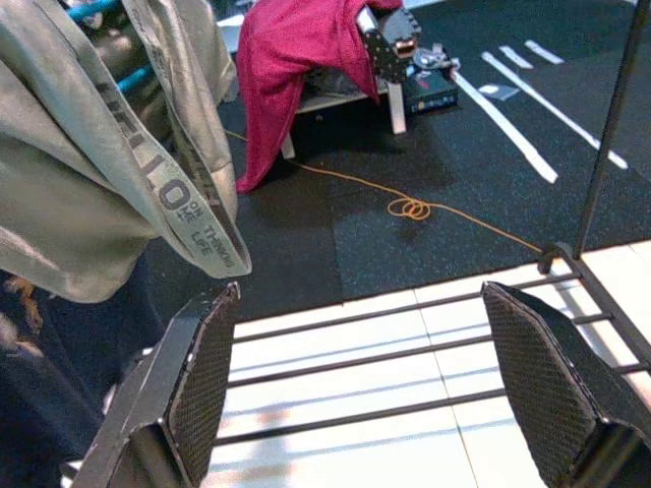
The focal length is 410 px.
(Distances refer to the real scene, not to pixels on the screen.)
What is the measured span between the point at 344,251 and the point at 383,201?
22.1 centimetres

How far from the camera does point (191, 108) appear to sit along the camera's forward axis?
31.9cm

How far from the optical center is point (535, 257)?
963 mm

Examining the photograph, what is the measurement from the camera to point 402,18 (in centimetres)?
119.8

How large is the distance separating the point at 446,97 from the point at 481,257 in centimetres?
76.1

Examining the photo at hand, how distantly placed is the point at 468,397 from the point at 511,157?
0.792m

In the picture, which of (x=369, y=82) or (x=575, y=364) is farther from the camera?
(x=369, y=82)

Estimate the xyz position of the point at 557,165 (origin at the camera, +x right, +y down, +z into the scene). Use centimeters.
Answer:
(66.2, -21.0, 117.7)

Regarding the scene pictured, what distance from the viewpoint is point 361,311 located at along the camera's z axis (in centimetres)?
96.5

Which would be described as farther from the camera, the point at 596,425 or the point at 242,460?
the point at 242,460

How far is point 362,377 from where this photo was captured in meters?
0.847

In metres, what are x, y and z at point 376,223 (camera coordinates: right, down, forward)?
(0.141, -0.044, 1.162)

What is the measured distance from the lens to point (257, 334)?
3.174 ft

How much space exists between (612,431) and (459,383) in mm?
800

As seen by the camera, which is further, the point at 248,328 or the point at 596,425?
the point at 248,328

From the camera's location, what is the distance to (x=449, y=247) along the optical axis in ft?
3.413

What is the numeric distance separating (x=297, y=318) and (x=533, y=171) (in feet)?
2.594

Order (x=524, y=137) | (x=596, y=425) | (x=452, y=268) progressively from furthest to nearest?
(x=524, y=137), (x=452, y=268), (x=596, y=425)

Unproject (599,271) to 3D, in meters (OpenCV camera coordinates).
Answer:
(0.593, 0.073, 0.891)

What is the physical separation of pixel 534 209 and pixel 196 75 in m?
0.985

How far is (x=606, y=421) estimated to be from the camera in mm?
66

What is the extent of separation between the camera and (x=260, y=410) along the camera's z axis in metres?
0.837

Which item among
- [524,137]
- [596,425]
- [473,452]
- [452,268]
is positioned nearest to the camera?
[596,425]
